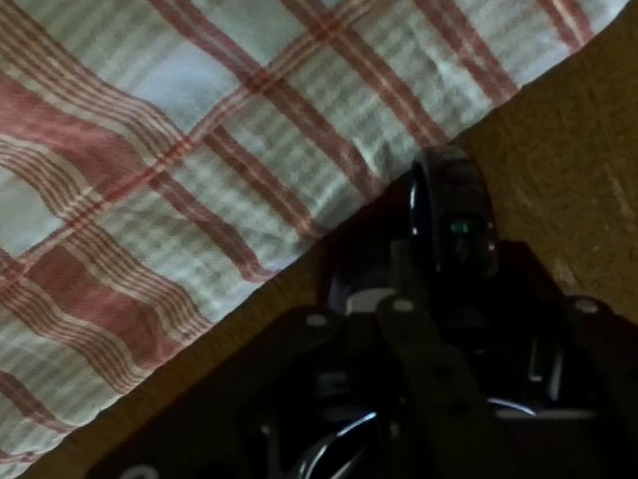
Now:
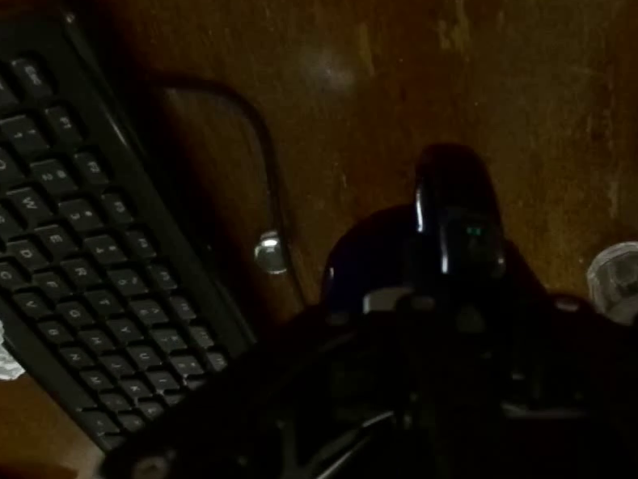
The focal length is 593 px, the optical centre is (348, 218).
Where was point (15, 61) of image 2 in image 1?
out of view
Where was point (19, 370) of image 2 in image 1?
out of view
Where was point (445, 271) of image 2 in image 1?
on the gripper
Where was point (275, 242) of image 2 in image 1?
out of view
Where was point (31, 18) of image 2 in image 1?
out of view
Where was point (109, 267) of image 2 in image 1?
out of view
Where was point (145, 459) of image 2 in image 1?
on the gripper
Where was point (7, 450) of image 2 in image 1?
out of view
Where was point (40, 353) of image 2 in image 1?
out of view
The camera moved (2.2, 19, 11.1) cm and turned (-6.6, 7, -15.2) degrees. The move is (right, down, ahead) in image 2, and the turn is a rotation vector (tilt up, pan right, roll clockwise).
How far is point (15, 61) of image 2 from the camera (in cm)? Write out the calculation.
Same point in image 1: out of view, so can't triangulate
Depth by eye ≈ 20.0 cm
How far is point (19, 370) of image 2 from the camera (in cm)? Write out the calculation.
Same point in image 1: out of view, so can't triangulate
Depth by eye ≈ 33.7 cm
